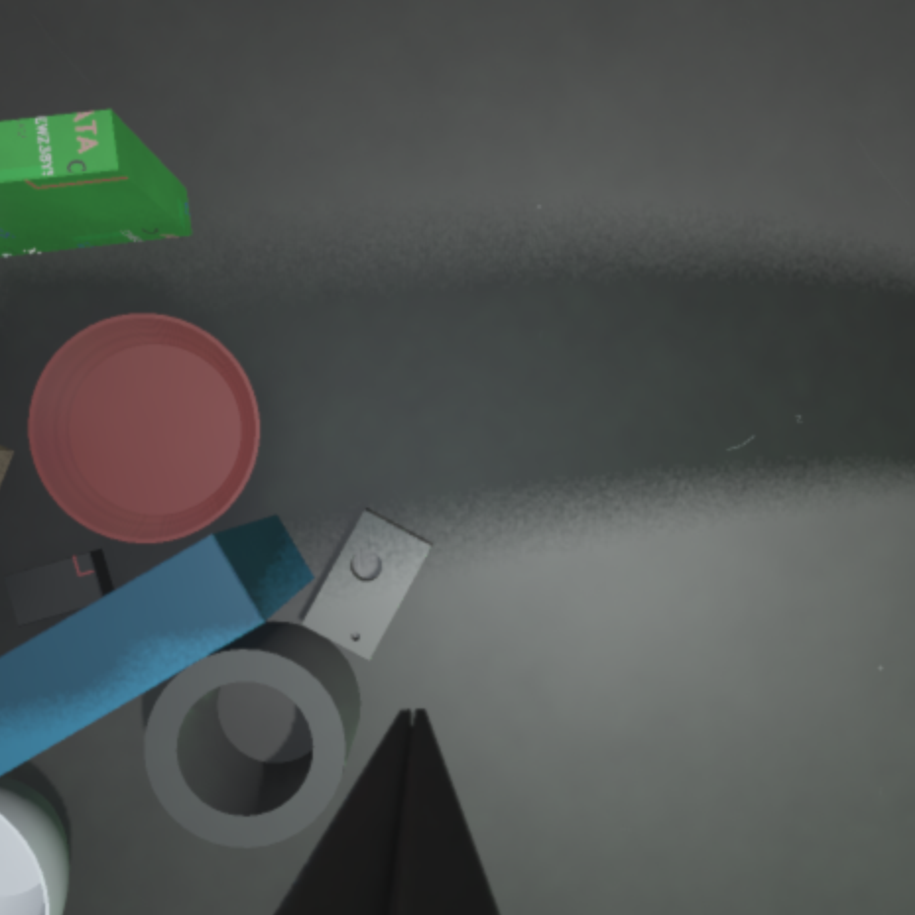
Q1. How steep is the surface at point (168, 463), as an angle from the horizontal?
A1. 0°.

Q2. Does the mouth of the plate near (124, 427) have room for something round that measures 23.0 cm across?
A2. No.

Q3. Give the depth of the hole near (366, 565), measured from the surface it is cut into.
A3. 0.9 cm.

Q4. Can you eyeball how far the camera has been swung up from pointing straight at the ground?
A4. 1°.

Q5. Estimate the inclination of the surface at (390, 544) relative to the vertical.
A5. 90°.

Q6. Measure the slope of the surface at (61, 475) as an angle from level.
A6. 40°.

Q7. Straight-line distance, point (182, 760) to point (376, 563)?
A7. 15.2 cm.

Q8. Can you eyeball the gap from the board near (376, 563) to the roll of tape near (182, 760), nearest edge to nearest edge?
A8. 0.4 cm.

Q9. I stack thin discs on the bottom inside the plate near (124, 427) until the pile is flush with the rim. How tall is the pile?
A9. 1.2 cm.

